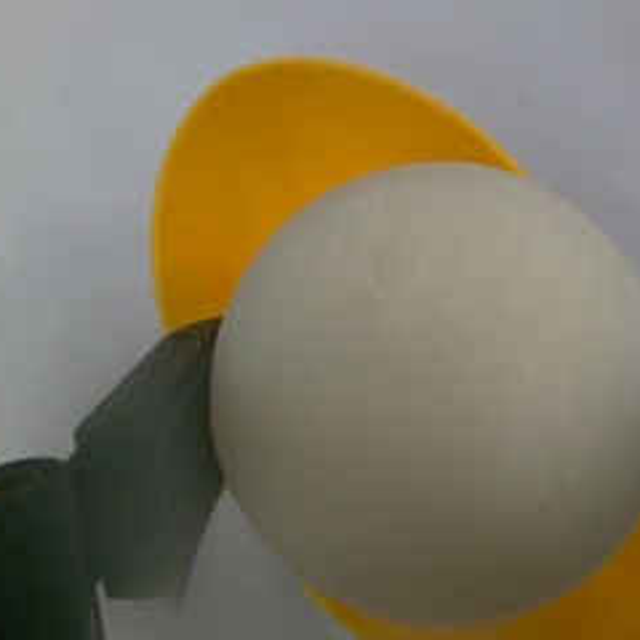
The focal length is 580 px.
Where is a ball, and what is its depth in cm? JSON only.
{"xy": [444, 374], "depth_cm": 6.7}
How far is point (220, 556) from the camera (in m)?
0.159
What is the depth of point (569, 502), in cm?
6.8
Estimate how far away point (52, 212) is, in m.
0.171
